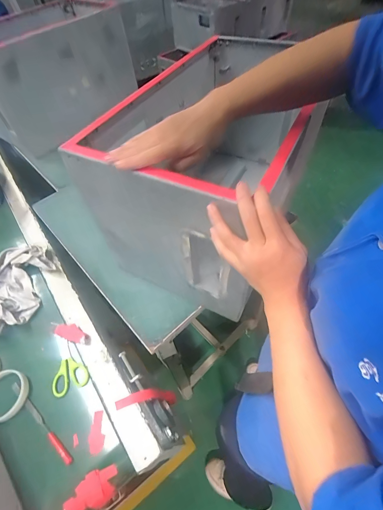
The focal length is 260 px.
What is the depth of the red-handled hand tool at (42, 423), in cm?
44.4
